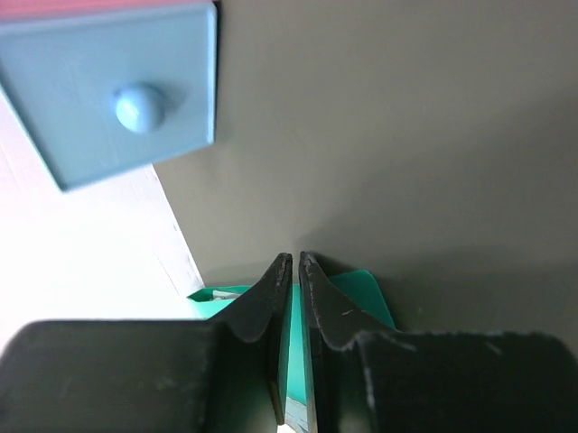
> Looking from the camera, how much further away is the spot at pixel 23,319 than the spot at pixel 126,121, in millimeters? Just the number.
124
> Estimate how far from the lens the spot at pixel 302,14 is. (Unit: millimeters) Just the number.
97
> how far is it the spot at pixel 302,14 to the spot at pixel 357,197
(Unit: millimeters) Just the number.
53
